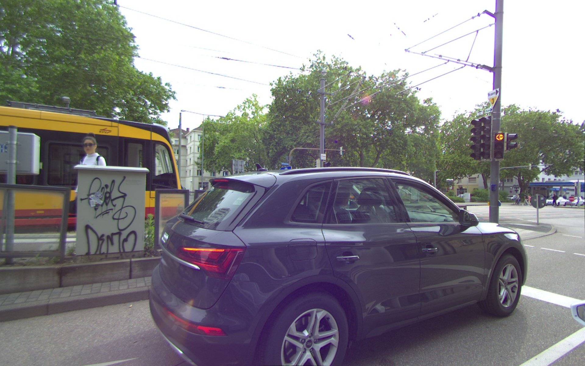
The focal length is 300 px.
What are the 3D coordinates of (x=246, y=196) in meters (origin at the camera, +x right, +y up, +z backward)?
(-0.36, -0.08, -2.23)

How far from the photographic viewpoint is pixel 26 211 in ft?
26.4

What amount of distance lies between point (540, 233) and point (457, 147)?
77.5m

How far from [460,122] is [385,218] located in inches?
3210

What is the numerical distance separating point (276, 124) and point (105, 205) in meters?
43.8

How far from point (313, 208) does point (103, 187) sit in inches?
127

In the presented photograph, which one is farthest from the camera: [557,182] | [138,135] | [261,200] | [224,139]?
[557,182]

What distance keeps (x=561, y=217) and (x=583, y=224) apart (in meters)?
3.79

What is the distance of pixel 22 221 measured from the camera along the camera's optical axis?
8.02 meters

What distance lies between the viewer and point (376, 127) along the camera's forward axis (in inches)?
1444

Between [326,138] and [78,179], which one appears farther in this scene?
[326,138]

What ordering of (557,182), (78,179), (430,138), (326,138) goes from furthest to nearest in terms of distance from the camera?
1. (557,182)
2. (430,138)
3. (326,138)
4. (78,179)

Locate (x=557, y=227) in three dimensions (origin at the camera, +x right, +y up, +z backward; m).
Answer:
(10.20, -1.60, -11.65)

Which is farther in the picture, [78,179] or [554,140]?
[554,140]

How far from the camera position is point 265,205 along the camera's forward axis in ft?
7.16

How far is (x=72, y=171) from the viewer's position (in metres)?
3.80

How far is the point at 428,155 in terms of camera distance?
4290 cm

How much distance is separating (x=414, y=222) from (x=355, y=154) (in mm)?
51273

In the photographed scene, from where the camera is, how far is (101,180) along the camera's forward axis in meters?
4.06

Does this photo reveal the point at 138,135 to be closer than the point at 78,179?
No

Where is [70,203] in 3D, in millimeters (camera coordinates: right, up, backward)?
(-3022, -239, -4039)

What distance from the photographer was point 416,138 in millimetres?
40101

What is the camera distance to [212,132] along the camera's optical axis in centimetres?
6220
